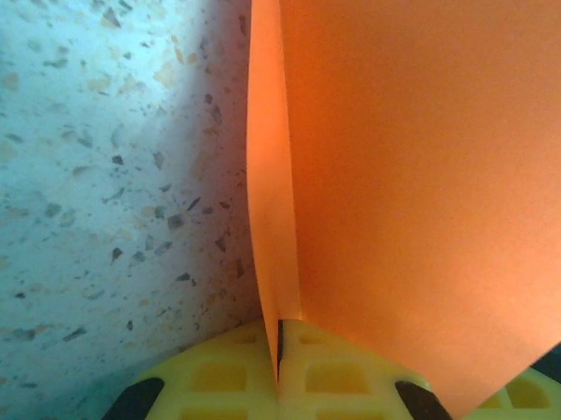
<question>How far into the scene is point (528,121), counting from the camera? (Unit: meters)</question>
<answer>Approx. 0.066 meters.</answer>
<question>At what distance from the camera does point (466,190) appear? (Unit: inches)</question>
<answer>Approx. 2.9 inches.</answer>
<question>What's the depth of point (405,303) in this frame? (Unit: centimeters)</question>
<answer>Approx. 8.6 centimeters.</answer>
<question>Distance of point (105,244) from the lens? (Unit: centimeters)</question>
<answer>Approx. 5.9 centimeters.</answer>
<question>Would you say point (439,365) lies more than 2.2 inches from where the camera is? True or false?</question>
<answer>True.</answer>
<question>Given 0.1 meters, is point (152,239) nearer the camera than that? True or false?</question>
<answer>True.</answer>
